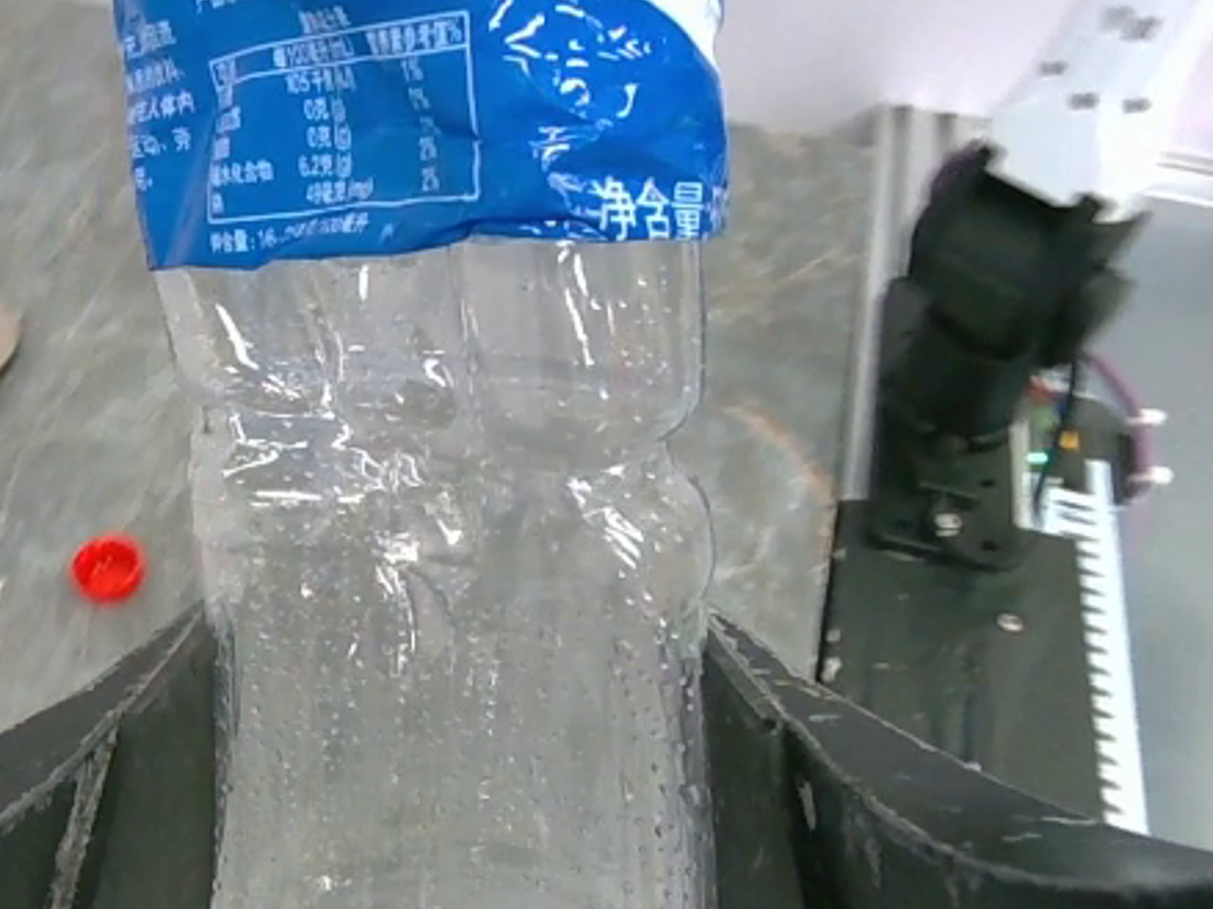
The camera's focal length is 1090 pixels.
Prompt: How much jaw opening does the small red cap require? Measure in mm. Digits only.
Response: 30

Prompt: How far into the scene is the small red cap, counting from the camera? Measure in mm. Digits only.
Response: 478

